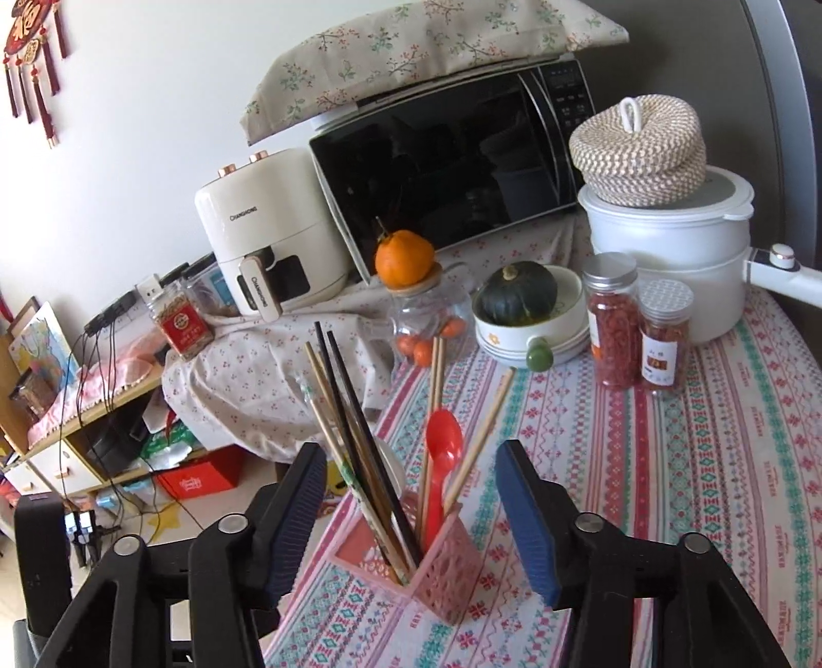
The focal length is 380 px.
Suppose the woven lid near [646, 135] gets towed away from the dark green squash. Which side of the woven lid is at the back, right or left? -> Left.
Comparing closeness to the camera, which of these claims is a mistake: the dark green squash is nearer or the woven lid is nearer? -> The dark green squash is nearer.
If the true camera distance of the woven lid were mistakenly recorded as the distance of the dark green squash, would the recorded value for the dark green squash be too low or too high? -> Too low.
